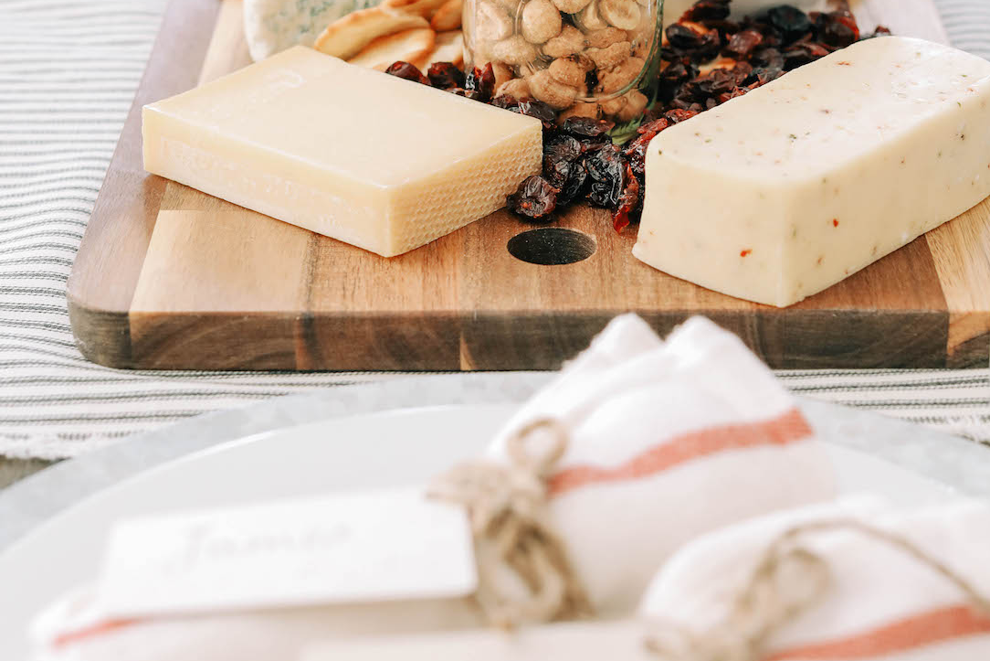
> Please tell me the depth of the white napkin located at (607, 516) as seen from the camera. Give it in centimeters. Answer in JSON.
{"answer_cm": 67.2}
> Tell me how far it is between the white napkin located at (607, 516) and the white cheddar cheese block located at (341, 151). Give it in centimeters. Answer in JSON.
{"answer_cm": 30.9}
